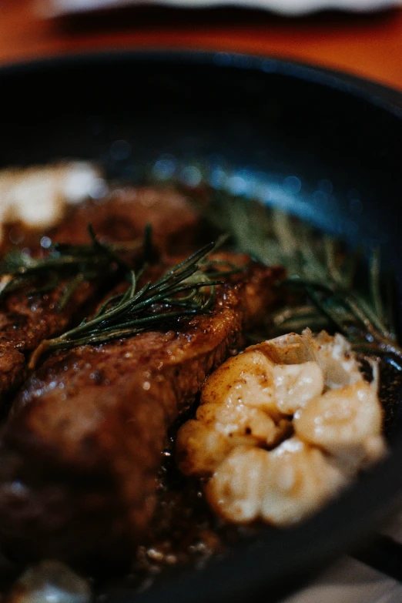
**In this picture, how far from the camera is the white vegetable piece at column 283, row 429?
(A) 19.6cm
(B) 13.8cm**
(A)

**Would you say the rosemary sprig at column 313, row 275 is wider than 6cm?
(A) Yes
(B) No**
(B)

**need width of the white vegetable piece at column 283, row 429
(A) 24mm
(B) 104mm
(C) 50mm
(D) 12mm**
(C)

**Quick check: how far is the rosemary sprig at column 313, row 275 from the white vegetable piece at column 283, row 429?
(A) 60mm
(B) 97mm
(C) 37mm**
(A)

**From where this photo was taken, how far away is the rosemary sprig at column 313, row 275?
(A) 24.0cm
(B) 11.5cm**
(A)

